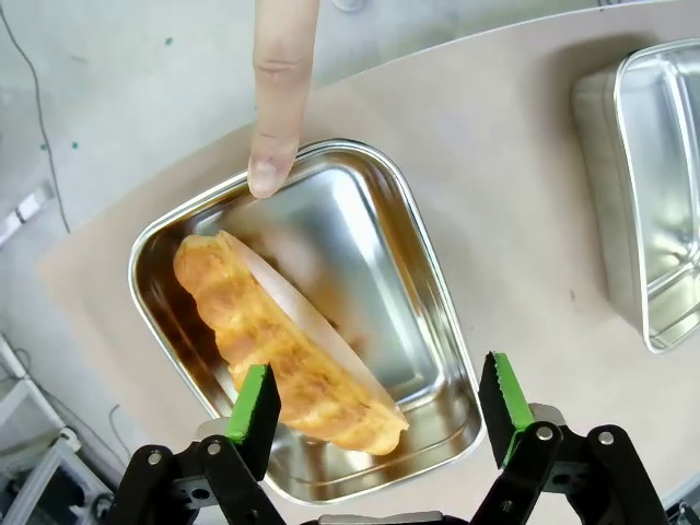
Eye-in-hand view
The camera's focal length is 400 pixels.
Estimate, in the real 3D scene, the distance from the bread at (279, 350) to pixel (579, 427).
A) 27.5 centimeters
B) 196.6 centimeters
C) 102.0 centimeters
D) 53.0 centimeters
A
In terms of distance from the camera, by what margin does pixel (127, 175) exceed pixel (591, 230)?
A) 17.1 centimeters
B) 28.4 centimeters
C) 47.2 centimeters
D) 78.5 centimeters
D
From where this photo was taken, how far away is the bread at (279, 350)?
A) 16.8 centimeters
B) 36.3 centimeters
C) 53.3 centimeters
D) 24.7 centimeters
A
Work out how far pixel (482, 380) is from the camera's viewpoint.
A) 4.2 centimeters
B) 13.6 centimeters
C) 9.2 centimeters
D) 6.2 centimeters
B
